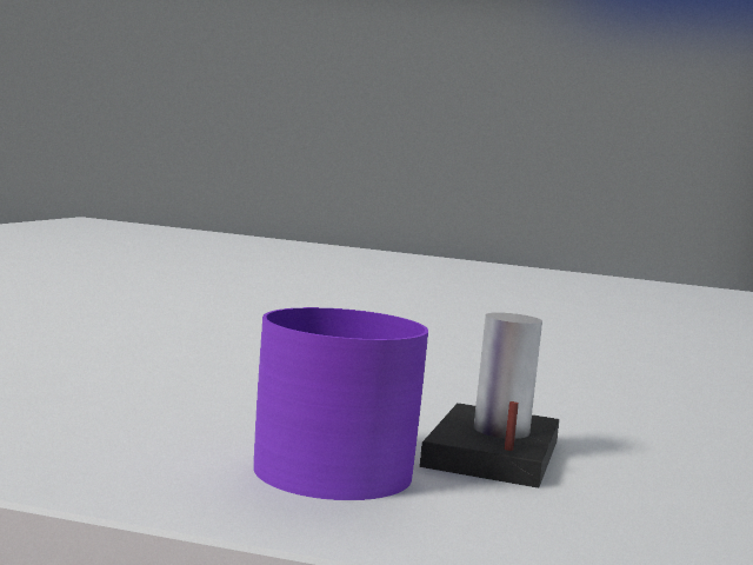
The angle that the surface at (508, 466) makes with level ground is 90°.
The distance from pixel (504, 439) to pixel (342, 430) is 10.8 centimeters.
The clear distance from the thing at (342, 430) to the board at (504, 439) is 0.8 centimeters.
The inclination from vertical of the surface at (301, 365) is 0°.
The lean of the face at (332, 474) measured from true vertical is 1°.
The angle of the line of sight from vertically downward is 82°.
